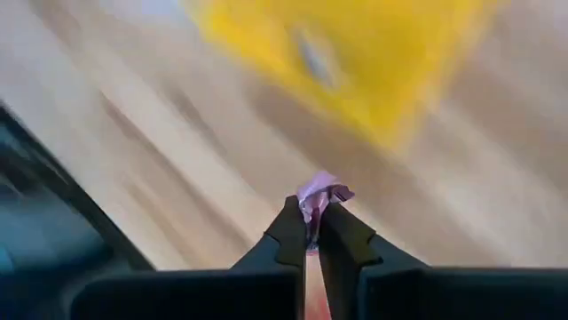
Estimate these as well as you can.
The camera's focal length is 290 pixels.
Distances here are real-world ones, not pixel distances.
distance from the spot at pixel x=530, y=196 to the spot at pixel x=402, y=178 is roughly 0.08 meters
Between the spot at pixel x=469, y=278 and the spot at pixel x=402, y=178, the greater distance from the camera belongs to the spot at pixel x=402, y=178.
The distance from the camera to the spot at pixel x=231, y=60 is 0.25 meters.
